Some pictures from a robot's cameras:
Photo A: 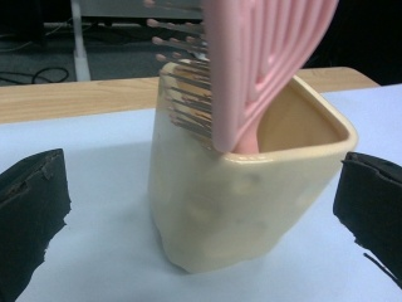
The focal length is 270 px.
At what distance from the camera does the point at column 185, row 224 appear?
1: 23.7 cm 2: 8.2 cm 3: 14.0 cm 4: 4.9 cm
3
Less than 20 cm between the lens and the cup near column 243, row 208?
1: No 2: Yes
2
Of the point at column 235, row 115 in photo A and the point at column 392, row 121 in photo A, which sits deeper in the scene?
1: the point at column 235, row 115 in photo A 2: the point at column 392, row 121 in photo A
2
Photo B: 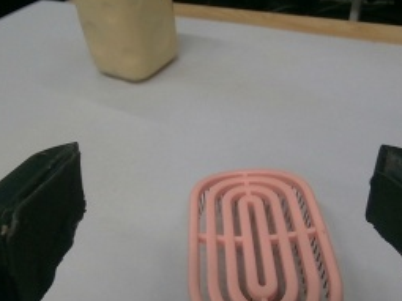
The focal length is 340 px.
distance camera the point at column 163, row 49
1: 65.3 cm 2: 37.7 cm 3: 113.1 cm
2
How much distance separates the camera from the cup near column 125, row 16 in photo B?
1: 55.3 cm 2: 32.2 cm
2
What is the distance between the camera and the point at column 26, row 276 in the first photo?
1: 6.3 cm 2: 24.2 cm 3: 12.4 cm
1
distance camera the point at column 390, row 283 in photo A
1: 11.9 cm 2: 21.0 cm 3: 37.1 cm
2
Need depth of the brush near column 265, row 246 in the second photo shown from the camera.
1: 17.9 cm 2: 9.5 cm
1
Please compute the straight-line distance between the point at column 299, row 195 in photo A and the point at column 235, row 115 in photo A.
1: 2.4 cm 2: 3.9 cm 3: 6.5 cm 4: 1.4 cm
3
